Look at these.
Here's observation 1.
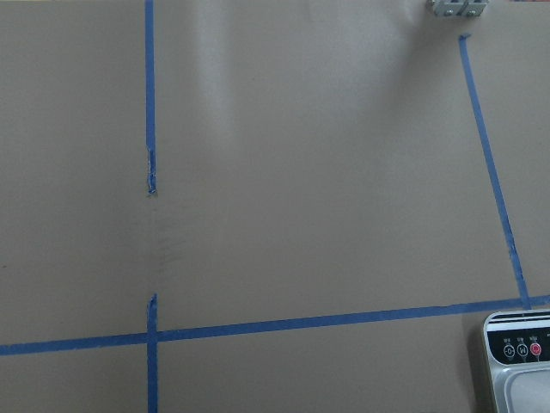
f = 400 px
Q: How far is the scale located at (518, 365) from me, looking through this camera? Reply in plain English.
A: It's 15.8 inches away.
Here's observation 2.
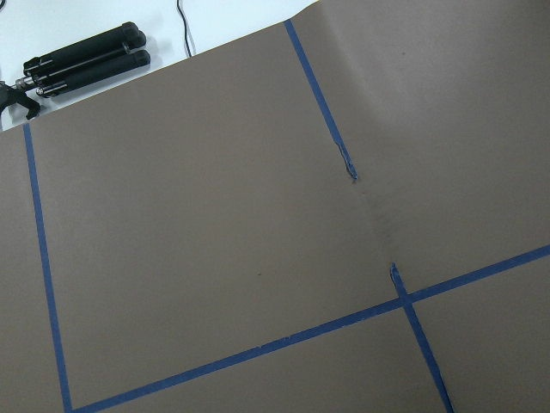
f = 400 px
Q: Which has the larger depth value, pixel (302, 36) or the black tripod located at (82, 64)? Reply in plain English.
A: That's the black tripod located at (82, 64).
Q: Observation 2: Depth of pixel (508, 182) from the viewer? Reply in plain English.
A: It's roughly 17.8 inches from the lens.
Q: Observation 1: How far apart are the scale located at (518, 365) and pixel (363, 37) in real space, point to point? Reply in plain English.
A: approx 16.3 inches
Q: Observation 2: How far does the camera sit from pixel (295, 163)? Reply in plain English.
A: Roughly 19.6 inches.
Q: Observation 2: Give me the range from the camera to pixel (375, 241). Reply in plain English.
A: 18.0 inches, roughly.
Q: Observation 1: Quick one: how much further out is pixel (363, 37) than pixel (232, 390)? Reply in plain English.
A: By about 4.7 inches.
